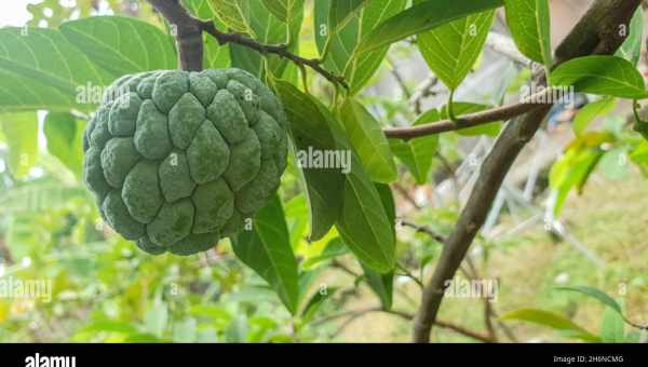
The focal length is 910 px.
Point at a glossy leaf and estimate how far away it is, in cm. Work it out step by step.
Location: (312, 143)
Edge pixels: (294, 86), (329, 228)
Span in pixels = √((329 - 294)² + (228 - 86)²) = 146 px
Actual span ≈ 6.3 cm
Distance from the camera = focal length × actual span / span in pixels = 910 × 6.3 / 146 = 39.3 cm
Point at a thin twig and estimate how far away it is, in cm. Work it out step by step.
Location: (270, 51)
Edge pixels: (200, 24), (348, 85)
Span in pixels = √((348 - 200)² + (85 - 24)²) = 160 px
Actual span ≈ 6.8 cm
Distance from the camera = focal length × actual span / span in pixels = 910 × 6.8 / 160 = 38.7 cm
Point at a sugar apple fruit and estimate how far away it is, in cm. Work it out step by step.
Location: (185, 155)
Edge pixels: (94, 192), (284, 114)
Span in pixels = √((284 - 94)² + (192 - 114)²) = 205 px
Actual span ≈ 8.1 cm
Distance from the camera = focal length × actual span / span in pixels = 910 × 8.1 / 205 = 36.0 cm
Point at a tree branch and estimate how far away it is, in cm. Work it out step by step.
Location: (473, 118)
Edge pixels: (389, 137), (555, 90)
Span in pixels = √((555 - 389)² + (137 - 90)²) = 173 px
Actual span ≈ 7.9 cm
Distance from the camera = focal length × actual span / span in pixels = 910 × 7.9 / 173 = 41.6 cm
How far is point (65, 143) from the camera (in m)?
0.532
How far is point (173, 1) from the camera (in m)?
0.361
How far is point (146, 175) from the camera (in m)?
0.351
